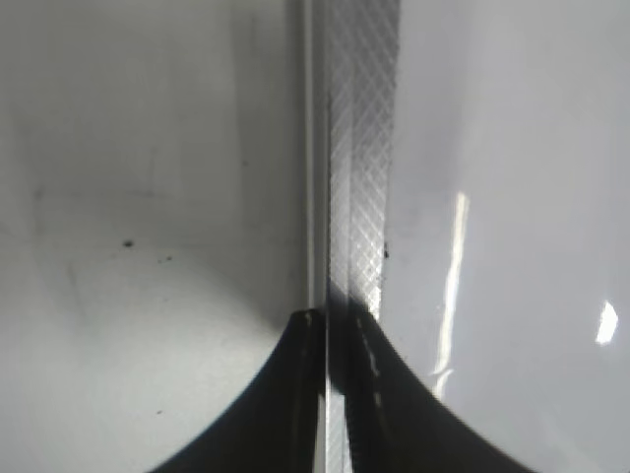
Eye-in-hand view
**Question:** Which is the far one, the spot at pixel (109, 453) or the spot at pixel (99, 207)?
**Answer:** the spot at pixel (109, 453)

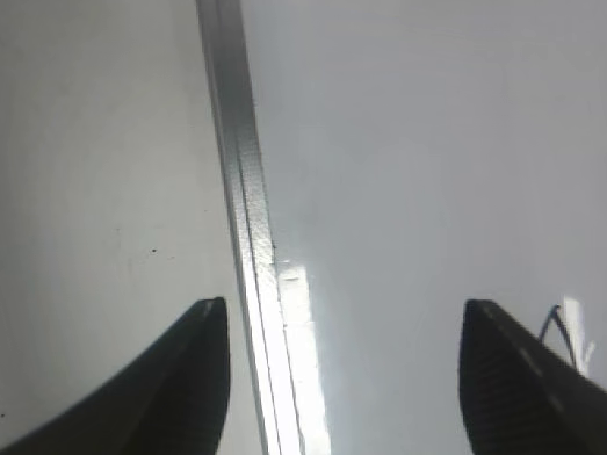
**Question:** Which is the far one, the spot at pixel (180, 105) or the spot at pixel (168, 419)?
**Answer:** the spot at pixel (180, 105)

